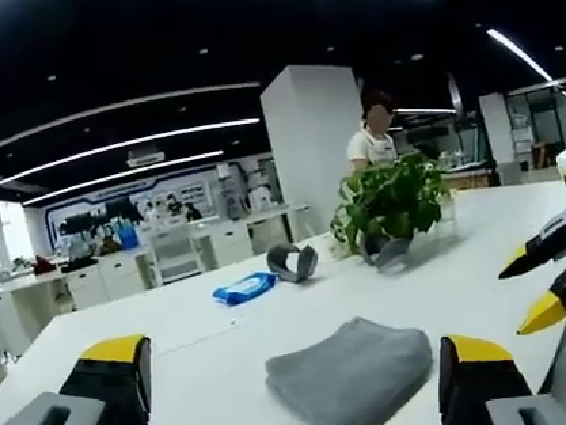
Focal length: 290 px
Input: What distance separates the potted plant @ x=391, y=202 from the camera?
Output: 76.2cm.
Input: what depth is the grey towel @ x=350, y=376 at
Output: 30.9cm.
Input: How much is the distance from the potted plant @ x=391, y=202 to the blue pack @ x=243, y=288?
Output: 48.5cm.
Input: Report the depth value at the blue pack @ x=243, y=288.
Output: 80.3cm.
